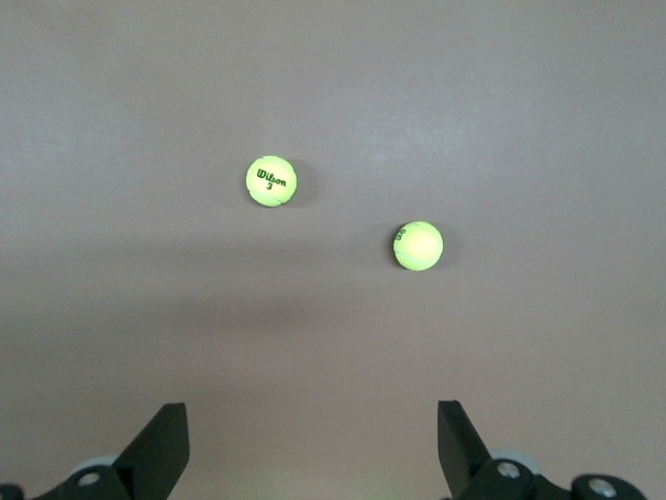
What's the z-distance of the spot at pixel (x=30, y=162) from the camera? 62.5 centimeters
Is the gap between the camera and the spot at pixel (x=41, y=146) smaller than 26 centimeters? No
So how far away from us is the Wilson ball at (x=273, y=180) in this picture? 56.3 centimeters
